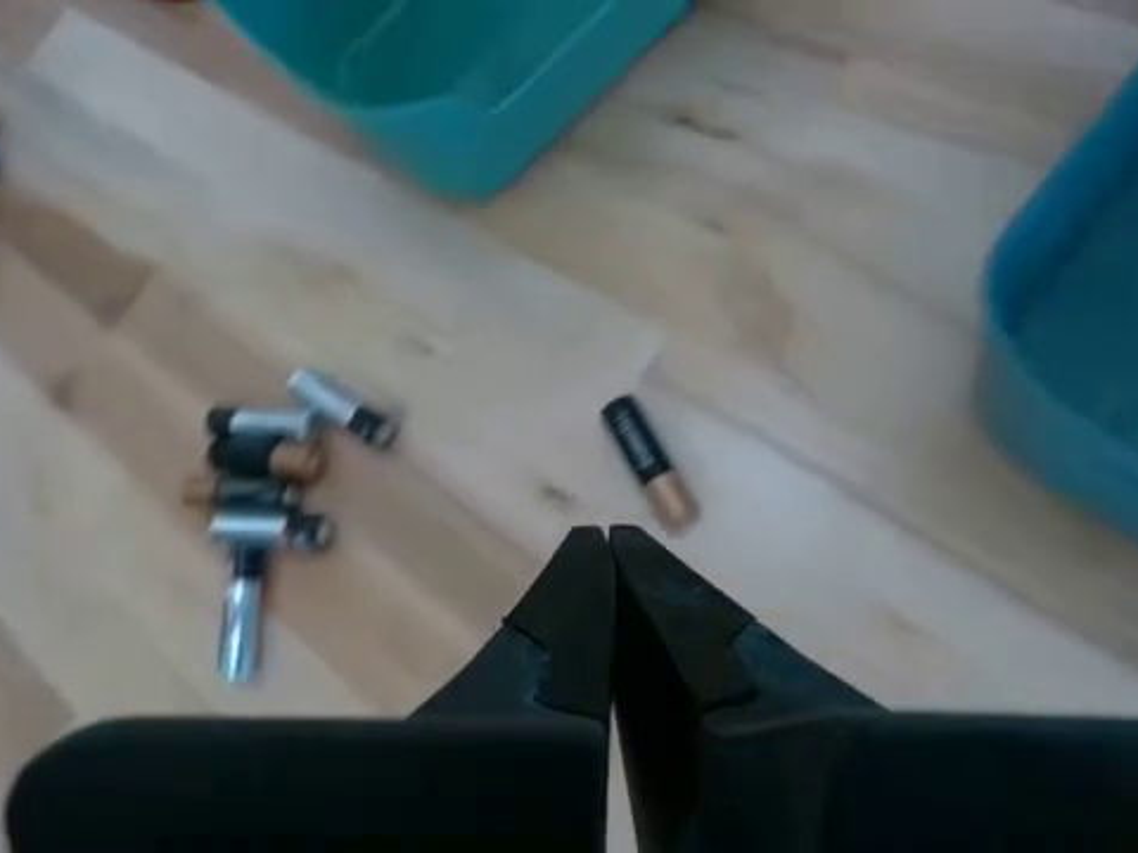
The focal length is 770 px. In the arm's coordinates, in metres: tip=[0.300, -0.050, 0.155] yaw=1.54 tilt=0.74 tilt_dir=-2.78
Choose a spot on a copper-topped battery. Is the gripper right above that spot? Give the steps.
Copper-topped battery: pixel (674, 508)
Going straight down, the gripper lands at: (717, 633)
Gap right in the picture ≈ -0.010 m
Gap up in the picture ≈ 0.042 m
Picture right, in the arm's axes = (cos(yaw), sin(yaw)) = (cos(1.54), sin(1.54)) = (0.031, 1.000)
Picture up, in the arm's axes = (-sin(yaw), cos(yaw)) = (-1.000, 0.031)
Move = gap right · picture right + gap up · picture up = -0.010 · (0.031, 1.000) + 0.042 · (-1.000, 0.031) = (-0.042, -0.009) m
New position = tip + move = (0.300, -0.050) + (-0.042, -0.009) = (0.258, -0.059) m
Length of the move = √((-0.042)² + (-0.009)²) = 0.043 m
Lined up (within 0.02 m)? 0.043 ≥ 0.02, so no
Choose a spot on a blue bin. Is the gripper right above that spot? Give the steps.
Blue bin: pixel (423, 62)
Going straight down, the gripper lands at: (717, 633)
Gap right in the picture ≈ -0.111 m
Gap up in the picture ≈ 0.255 m
Picture right, in the arm's axes = (cos(yaw), sin(yaw)) = (cos(1.54), sin(1.54)) = (0.031, 1.000)
Picture up, in the arm's axes = (-sin(yaw), cos(yaw)) = (-1.000, 0.031)
Move = gap right · picture right + gap up · picture up = -0.111 · (0.031, 1.000) + 0.255 · (-1.000, 0.031) = (-0.258, -0.103) m
New position = tip + move = (0.300, -0.050) + (-0.258, -0.103) = (0.042, -0.153) m
Length of the move = √((-0.258)² + (-0.103)²) = 0.278 m
Lined up (within 0.02 m)? 0.278 ≥ 0.02, so no
